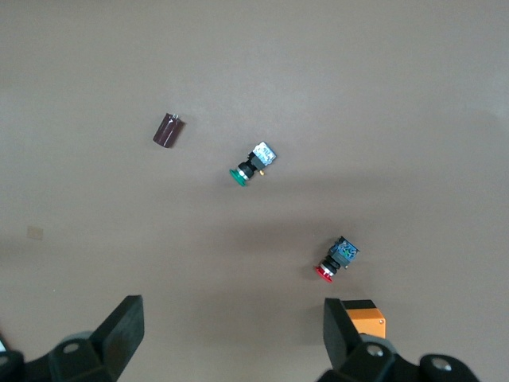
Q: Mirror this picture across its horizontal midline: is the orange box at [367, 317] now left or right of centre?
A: right
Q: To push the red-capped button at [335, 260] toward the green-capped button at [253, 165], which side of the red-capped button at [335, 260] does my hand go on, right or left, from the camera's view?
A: right
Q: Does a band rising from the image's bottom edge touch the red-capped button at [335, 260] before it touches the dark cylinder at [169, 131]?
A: yes
